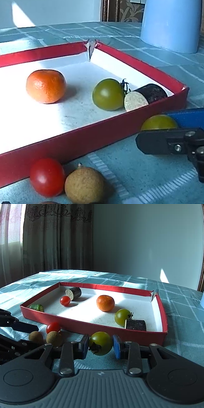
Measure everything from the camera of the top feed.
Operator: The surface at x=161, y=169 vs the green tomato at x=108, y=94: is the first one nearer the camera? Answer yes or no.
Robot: Yes.
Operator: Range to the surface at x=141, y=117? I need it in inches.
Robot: 9.5 in.
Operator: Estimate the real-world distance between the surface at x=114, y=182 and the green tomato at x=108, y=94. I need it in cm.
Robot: 10.8 cm.
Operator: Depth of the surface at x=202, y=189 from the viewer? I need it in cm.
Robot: 19.3 cm.
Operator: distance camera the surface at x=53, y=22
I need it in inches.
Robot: 44.7 in.
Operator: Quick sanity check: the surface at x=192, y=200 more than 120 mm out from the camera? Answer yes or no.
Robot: Yes.
